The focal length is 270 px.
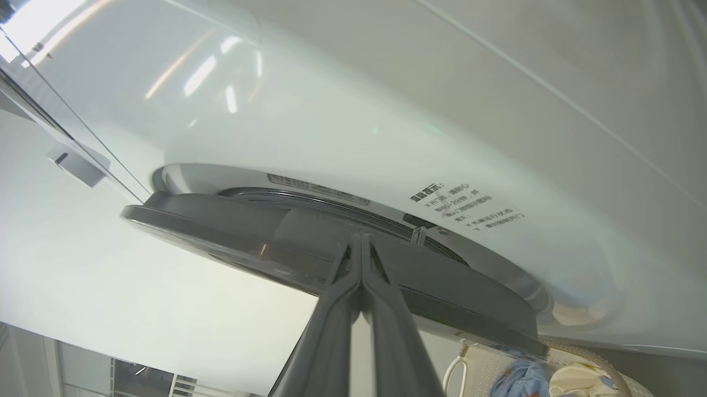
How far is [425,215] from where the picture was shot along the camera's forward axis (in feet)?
0.51

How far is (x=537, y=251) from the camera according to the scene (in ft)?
0.51

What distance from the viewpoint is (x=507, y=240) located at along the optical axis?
15.3 cm

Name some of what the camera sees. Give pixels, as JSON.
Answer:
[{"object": "door", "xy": [249, 226]}]
